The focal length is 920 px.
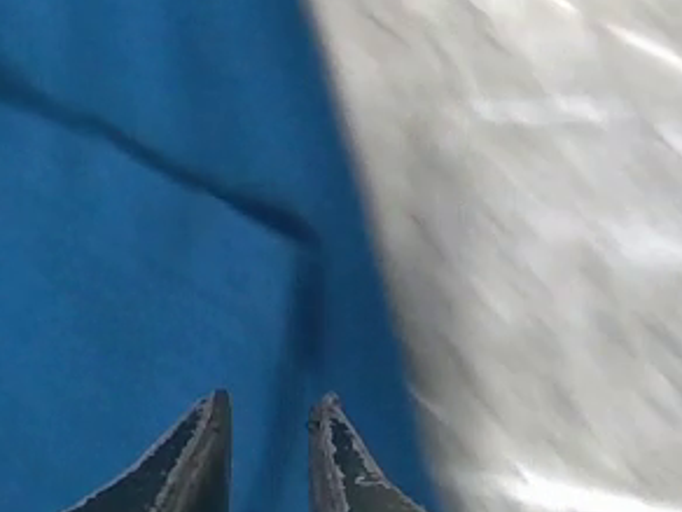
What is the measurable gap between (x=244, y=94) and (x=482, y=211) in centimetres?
5.5

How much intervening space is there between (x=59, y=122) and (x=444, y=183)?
8.8 centimetres

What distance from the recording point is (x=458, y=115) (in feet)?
0.621

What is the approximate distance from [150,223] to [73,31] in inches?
1.88

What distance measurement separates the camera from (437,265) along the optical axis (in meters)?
0.191

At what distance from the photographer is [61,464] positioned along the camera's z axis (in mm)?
204

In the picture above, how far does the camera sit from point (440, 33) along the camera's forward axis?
190mm

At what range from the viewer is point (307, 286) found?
0.186 metres

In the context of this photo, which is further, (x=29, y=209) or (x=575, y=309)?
(x=29, y=209)

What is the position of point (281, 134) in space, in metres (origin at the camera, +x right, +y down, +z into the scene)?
(-0.012, -0.025, 0.188)

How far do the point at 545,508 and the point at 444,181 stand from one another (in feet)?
0.228

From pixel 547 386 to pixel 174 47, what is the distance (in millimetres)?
105

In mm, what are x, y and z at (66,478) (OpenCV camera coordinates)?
(-62, 50, 203)

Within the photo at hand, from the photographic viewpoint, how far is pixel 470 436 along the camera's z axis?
18.8 centimetres

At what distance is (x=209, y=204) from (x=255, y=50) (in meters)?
0.033

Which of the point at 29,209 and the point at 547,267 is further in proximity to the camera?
the point at 29,209

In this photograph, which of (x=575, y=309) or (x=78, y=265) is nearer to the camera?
(x=575, y=309)

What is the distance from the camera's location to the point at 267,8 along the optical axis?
0.193m

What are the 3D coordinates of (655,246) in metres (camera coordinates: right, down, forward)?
(0.060, -0.002, 0.177)

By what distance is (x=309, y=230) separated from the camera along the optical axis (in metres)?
0.188

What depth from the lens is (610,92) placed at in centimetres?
18.0
